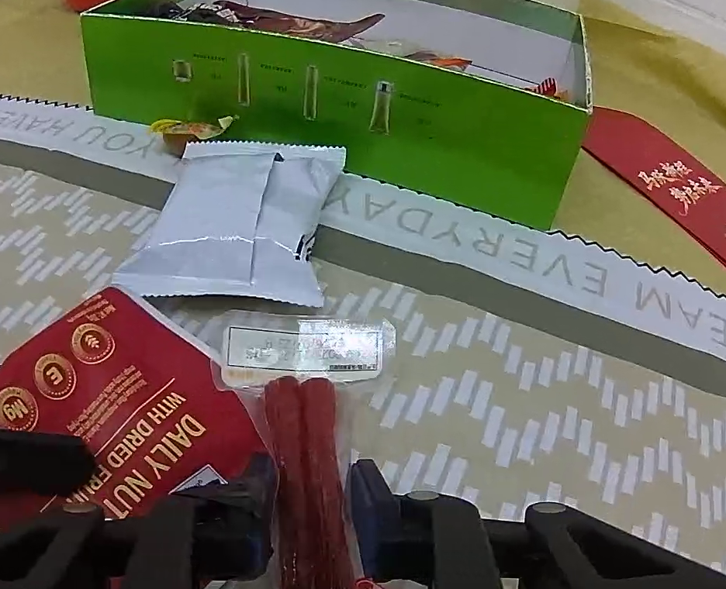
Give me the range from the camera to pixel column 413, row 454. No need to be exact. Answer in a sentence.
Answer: From where the picture was taken, pixel column 413, row 454 is about 18 centimetres away.
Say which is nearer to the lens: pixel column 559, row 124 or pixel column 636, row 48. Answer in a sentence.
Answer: Of the two, pixel column 559, row 124 and pixel column 636, row 48, the one nearest the camera is pixel column 559, row 124.
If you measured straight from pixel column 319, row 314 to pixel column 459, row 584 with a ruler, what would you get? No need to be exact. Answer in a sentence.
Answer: Pixel column 319, row 314 and pixel column 459, row 584 sit about 16 centimetres from each other.
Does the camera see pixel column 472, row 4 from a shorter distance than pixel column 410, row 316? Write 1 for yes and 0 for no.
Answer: 0
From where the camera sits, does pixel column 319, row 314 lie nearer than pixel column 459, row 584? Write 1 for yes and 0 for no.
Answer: 0
